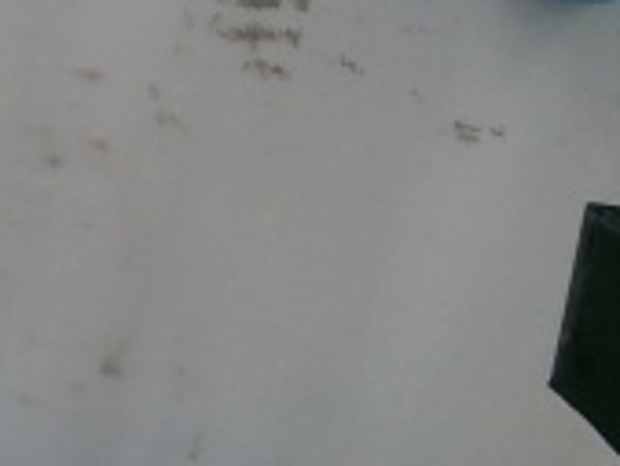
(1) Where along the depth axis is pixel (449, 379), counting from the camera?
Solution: Around 28.8 cm.
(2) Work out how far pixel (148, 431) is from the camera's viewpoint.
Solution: Depth: 28.1 cm.
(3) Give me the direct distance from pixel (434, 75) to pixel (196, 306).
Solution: approx 11.0 cm
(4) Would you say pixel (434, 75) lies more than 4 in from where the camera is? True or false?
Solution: true
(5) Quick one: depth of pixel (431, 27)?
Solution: Close to 26.7 cm.
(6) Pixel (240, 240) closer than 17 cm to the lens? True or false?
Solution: false
